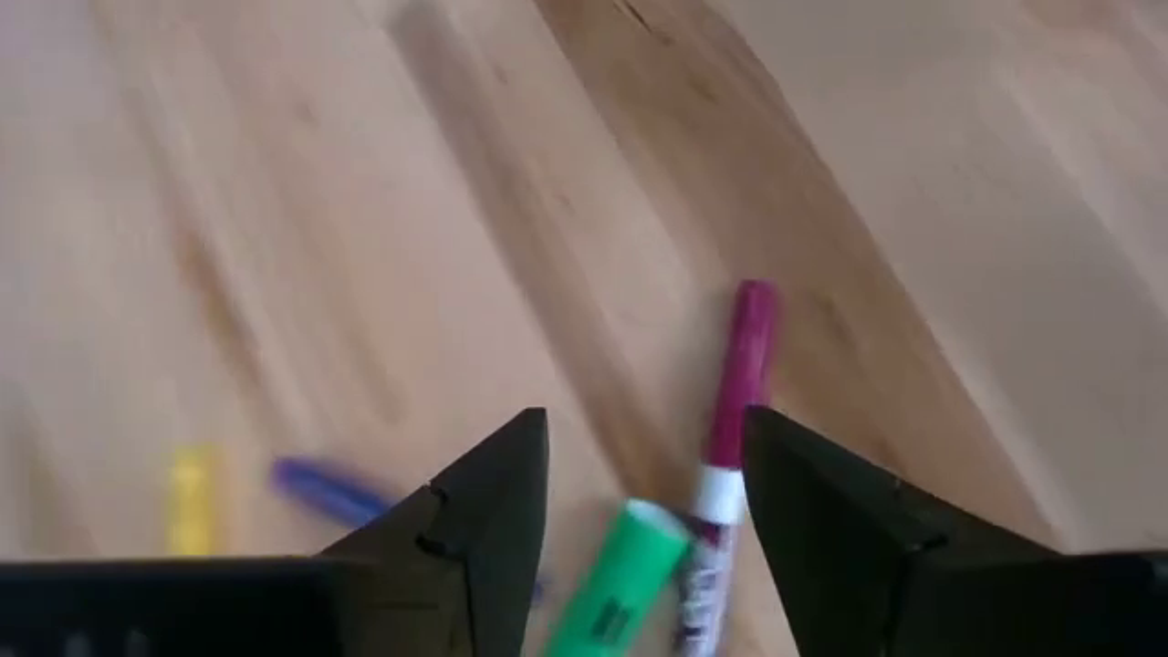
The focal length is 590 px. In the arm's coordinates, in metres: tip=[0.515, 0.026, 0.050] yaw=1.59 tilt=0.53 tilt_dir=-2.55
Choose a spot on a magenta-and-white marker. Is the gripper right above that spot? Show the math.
Magenta-and-white marker: at (727, 420)
Where the gripper would land: (692, 412)
Error right in the image ≈ 0.009 m
Error up in the image ≈ -0.002 m
Image right, in the arm's axes = (cos(yaw), sin(yaw)) = (cos(1.59), sin(1.59)) = (-0.019, 1.000)
Image up, in the arm's axes = (-sin(yaw), cos(yaw)) = (-1.000, -0.019)
Move = error right * image right + error up * image up = 0.009 * (-0.019, 1.000) + (-0.002) * (-1.000, -0.019) = (0.002, 0.009) m
New position = tip + move = (0.515, 0.026) + (0.002, 0.009) = (0.517, 0.035) m
Length of the move = sqrt(0.002^2 + 0.009^2) = 0.009 m
Lined up (within 0.02 m)? 0.009 < 0.02, so yes
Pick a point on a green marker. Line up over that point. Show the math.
Green marker: at (621, 566)
Where the gripper would land: (692, 412)
Error right in the image ≈ -0.018 m
Error up in the image ≈ -0.039 m
Image right, in the arm's axes = (cos(yaw), sin(yaw)) = (cos(1.59), sin(1.59)) = (-0.019, 1.000)
Image up, in the arm's axes = (-sin(yaw), cos(yaw)) = (-1.000, -0.019)
Move = error right * image right + error up * image up = -0.018 * (-0.019, 1.000) + (-0.039) * (-1.000, -0.019) = (0.039, -0.017) m
New position = tip + move = (0.515, 0.026) + (0.039, -0.017) = (0.554, 0.009) m
Length of the move = sqrt(0.039^2 + (-0.017)^2) = 0.043 m
Already lined up (within 0.02 m)? 0.043 >= 0.02, so no
